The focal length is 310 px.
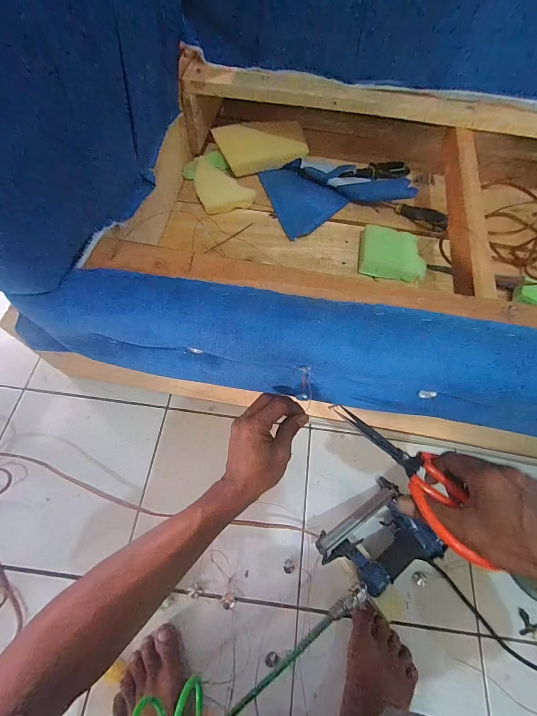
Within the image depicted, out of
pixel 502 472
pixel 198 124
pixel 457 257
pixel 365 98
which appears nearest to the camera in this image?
pixel 502 472

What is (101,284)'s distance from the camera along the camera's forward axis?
1.149 feet

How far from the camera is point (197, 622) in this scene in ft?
1.59

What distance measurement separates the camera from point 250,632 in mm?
487

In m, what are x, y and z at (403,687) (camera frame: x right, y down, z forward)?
(0.195, 0.476, 0.449)

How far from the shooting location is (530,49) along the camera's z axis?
18.37 inches

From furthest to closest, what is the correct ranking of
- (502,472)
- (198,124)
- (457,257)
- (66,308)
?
1. (198,124)
2. (457,257)
3. (66,308)
4. (502,472)

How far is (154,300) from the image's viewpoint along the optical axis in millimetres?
366

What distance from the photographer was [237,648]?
476 mm

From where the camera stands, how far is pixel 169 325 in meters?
0.38

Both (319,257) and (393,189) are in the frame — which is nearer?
(319,257)

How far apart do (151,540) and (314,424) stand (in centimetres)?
38.7

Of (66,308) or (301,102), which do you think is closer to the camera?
(66,308)

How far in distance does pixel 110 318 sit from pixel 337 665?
59.8 centimetres

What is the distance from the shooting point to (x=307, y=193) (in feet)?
2.01

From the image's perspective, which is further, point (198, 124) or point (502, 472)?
point (198, 124)

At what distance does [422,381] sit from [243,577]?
0.43m

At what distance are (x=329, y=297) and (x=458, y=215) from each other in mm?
282

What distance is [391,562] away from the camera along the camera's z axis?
0.50 meters

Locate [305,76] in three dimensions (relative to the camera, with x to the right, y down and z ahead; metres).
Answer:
(0.063, -0.479, 0.529)

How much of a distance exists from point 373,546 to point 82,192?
646 mm

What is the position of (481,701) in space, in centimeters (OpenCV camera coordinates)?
(31.7, 51.0, 46.2)

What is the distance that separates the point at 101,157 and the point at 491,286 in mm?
495
